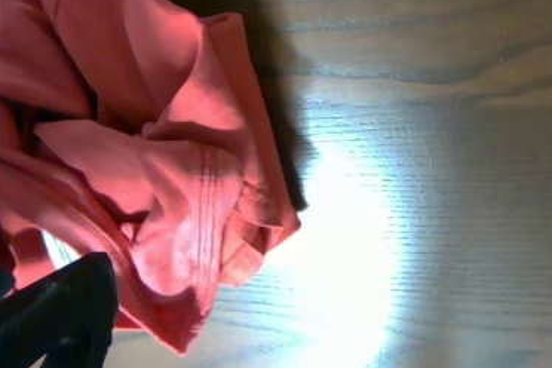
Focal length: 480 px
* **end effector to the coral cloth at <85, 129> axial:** 14.3 cm.
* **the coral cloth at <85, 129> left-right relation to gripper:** Left.
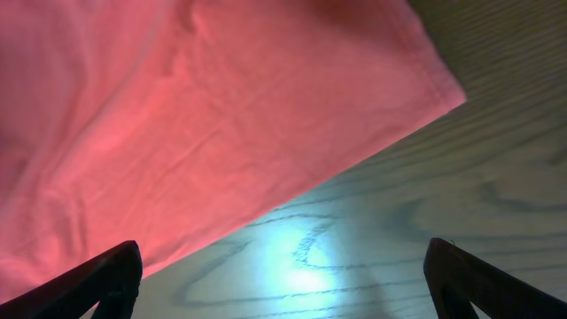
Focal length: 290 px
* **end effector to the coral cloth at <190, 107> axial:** 18.8 cm.
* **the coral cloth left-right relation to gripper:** Left.
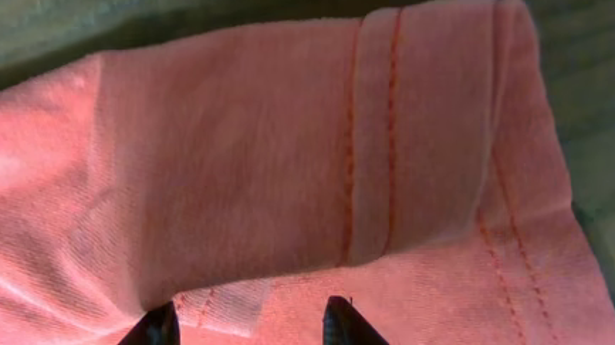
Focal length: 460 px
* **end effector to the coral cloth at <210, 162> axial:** 1.0 cm.
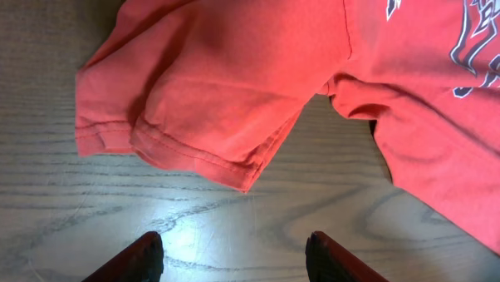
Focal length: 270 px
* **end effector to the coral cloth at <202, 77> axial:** 9.1 cm.
